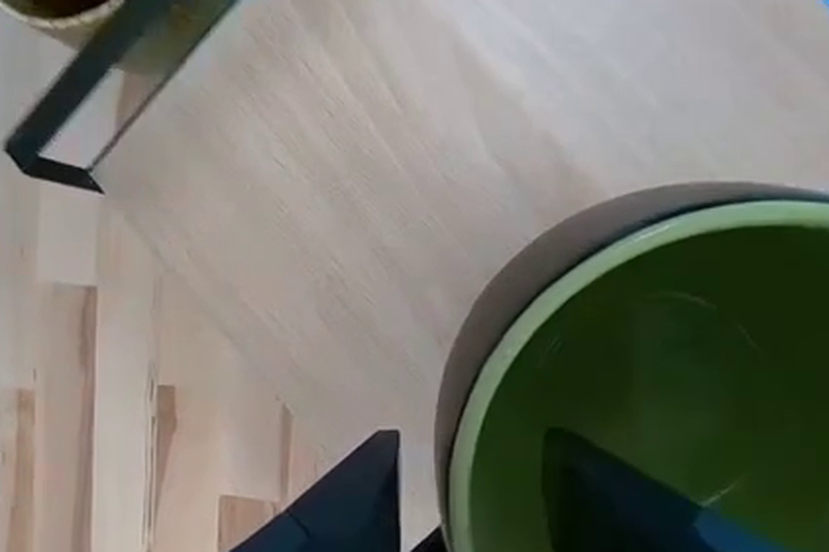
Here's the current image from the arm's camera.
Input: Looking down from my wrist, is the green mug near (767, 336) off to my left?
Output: no
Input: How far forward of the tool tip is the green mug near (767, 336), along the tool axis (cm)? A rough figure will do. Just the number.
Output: 3
